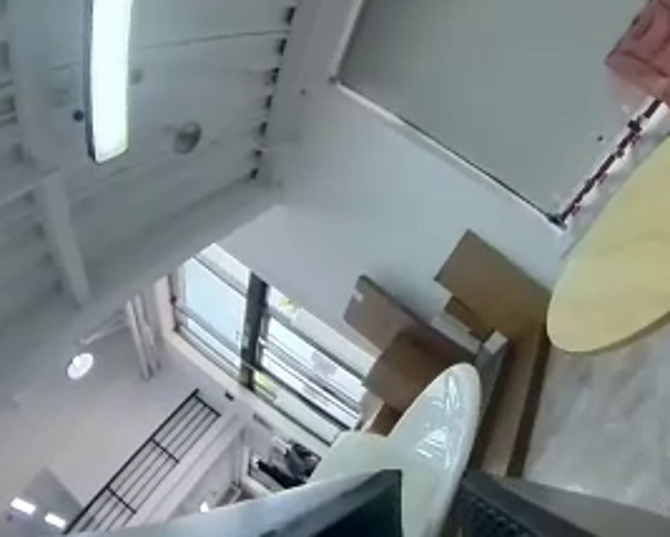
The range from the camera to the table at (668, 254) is 37 centimeters.
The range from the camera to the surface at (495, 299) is 287 centimeters.
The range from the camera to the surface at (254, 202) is 350 centimeters.
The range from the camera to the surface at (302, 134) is 327 centimeters.
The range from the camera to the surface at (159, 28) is 186 centimeters.
